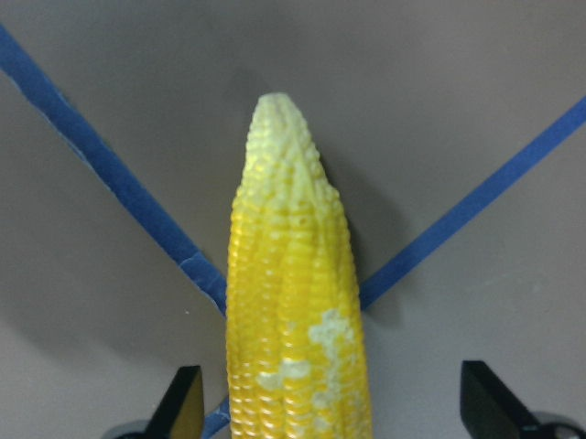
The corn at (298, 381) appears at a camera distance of 5.0 inches.
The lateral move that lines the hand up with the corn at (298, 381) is 0.4 inches to the left.
